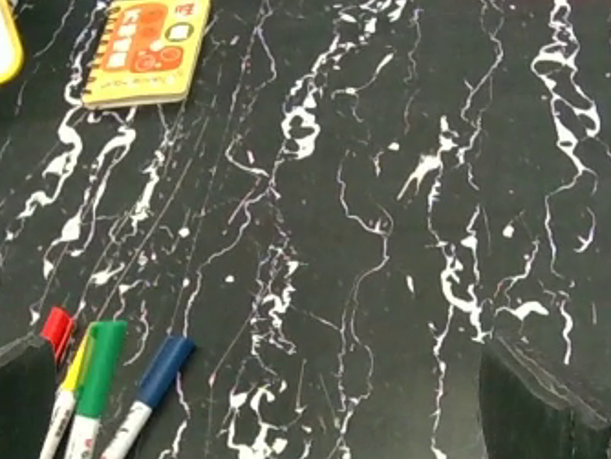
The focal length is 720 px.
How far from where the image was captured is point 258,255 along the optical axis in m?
0.413

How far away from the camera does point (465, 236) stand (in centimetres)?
38.6

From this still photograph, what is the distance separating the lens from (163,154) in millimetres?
477

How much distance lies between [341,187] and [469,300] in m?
0.106

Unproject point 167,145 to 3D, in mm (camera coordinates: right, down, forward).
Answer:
(-91, -55, 480)

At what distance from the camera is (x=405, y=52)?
47.6 cm

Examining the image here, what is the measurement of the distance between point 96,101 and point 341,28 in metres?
0.179

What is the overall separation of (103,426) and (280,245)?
13.8 centimetres

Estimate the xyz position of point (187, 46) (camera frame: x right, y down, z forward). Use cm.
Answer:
(-8.4, -13.0, 51.9)

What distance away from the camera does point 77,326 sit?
16.35 inches

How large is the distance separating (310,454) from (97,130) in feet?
0.929

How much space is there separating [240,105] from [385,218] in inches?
5.55

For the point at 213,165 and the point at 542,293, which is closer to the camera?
the point at 542,293

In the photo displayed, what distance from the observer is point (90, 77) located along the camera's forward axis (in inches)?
20.59

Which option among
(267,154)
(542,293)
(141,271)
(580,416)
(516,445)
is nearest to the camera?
(580,416)

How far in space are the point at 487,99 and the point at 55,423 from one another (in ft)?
1.006

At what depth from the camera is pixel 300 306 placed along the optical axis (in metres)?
0.386

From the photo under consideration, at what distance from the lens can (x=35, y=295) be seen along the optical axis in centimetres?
43.6

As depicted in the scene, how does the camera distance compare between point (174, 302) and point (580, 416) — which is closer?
point (580, 416)

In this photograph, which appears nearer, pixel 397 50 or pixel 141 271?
pixel 141 271

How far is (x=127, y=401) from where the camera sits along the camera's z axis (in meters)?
0.379

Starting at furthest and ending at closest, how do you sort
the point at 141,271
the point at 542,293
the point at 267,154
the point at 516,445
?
the point at 267,154 → the point at 141,271 → the point at 542,293 → the point at 516,445

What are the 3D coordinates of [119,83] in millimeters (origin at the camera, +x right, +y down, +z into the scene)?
(-131, -102, 512)
